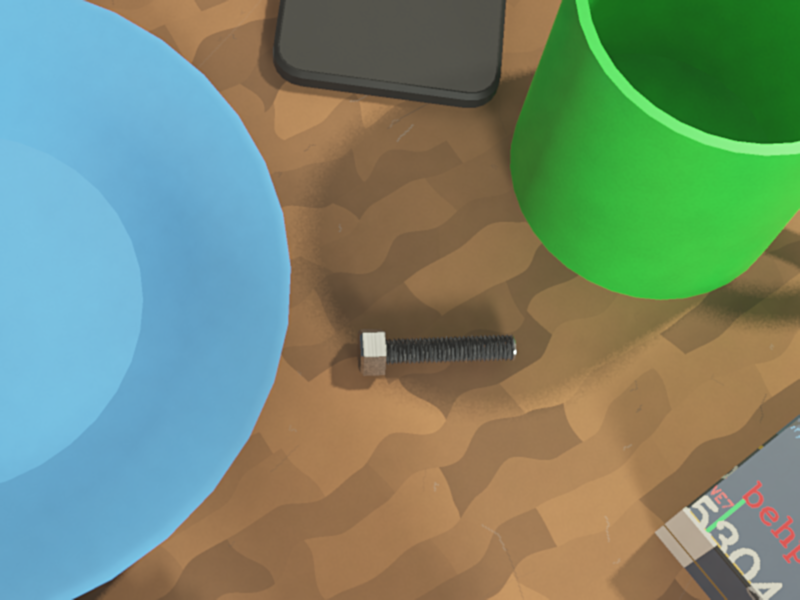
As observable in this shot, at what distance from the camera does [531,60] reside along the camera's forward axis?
45.4 cm

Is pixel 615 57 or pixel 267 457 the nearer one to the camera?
pixel 267 457

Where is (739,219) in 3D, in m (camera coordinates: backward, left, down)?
(-0.374, -0.092, -0.022)

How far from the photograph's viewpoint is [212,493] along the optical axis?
388mm

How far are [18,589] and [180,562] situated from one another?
0.152 feet

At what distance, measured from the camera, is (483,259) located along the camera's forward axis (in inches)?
16.70

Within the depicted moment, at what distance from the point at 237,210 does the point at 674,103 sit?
0.149m

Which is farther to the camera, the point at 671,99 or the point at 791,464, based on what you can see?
the point at 671,99

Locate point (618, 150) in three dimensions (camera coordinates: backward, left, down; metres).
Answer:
(-0.361, -0.057, -0.039)

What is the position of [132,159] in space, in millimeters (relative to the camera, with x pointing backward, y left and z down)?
(-414, 80, -42)

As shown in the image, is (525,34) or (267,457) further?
(525,34)

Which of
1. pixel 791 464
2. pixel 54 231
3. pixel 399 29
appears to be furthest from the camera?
pixel 399 29

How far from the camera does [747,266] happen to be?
42.6 cm

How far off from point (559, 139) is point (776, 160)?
65mm

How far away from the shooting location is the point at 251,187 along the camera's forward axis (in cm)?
40.0

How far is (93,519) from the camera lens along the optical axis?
366 millimetres

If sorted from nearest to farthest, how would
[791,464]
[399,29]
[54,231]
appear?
[791,464]
[54,231]
[399,29]

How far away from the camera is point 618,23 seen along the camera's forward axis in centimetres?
43.4

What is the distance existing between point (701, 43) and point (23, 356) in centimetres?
23.2

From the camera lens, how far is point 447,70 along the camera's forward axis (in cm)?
43.9

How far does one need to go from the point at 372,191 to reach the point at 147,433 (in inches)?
4.13

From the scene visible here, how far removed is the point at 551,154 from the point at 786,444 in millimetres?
104

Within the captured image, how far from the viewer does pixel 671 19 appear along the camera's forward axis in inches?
17.14
